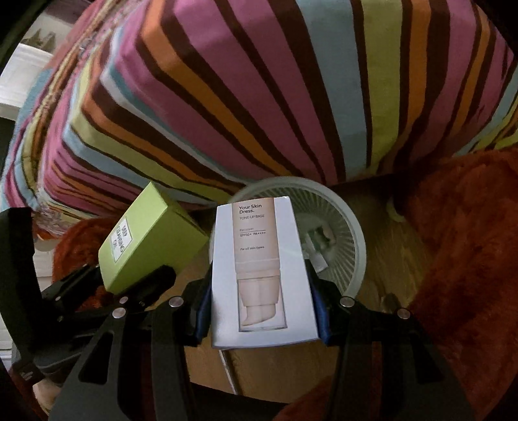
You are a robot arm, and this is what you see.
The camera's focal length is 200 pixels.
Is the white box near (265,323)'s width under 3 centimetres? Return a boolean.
False

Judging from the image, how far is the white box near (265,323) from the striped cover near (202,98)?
Approximately 14 centimetres.

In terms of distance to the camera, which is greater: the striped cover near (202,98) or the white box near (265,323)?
The more distant is the striped cover.

